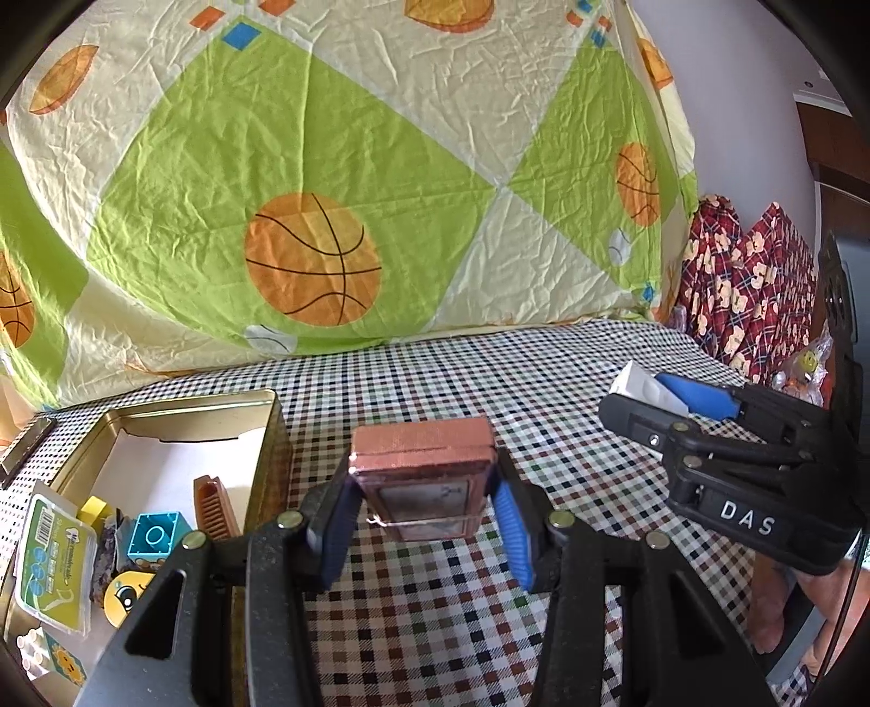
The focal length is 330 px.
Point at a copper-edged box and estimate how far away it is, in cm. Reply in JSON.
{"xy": [421, 477], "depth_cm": 9.4}
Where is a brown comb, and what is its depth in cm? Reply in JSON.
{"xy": [216, 519], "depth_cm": 16.3}
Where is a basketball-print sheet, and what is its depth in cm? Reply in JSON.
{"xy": [249, 183], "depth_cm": 27.5}
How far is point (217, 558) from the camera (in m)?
0.065
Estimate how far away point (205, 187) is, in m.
0.258
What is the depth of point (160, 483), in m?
0.195
